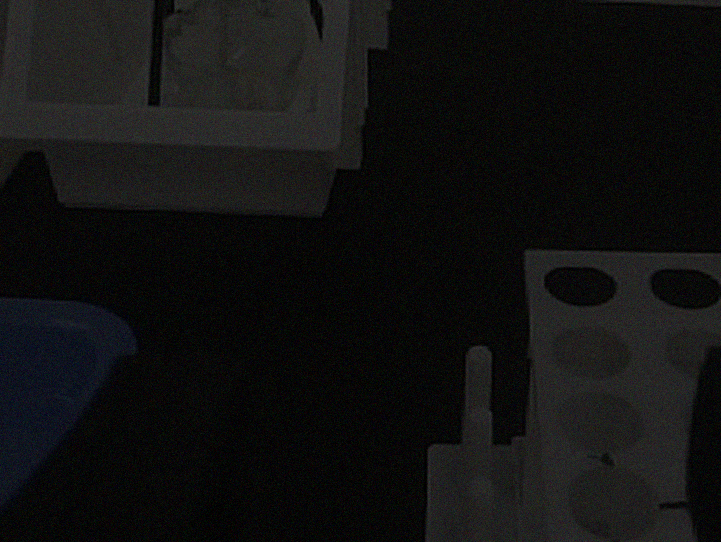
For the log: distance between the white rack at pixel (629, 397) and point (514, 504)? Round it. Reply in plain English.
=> Roughly 10 cm.
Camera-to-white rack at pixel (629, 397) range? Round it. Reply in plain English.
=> It's 34 cm away.
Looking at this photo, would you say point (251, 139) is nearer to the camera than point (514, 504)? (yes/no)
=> no
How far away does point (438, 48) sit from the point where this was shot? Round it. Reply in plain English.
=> Somewhere near 72 cm.
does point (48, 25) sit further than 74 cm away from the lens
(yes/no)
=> no
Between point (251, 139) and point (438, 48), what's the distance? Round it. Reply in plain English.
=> Close to 23 cm.
